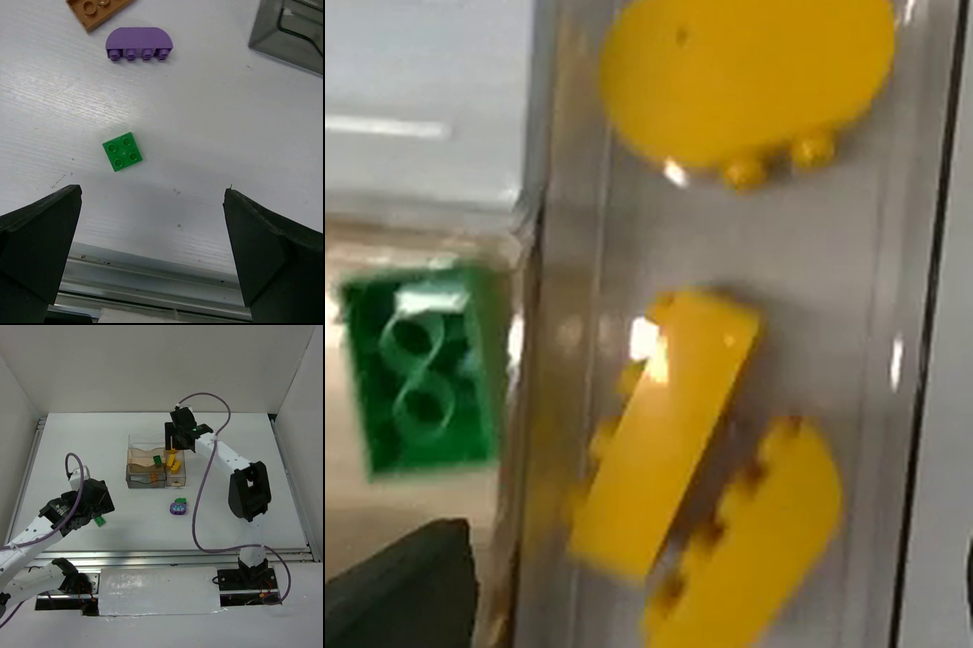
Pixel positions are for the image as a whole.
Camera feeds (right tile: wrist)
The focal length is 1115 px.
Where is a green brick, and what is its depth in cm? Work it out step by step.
Position in the image: (427, 374)
Edges: (418, 270), (436, 471)
Size in pixels = sqrt((436 - 418)**2 + (471 - 270)**2) = 202 px
Physical size ~ 4.6 cm
Distance from the camera = focal length * physical size / size in pixels = 1115 * 4.6 / 202 = 25.4 cm
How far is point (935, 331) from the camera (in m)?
0.269
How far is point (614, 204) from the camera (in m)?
0.266
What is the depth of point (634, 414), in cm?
24.2
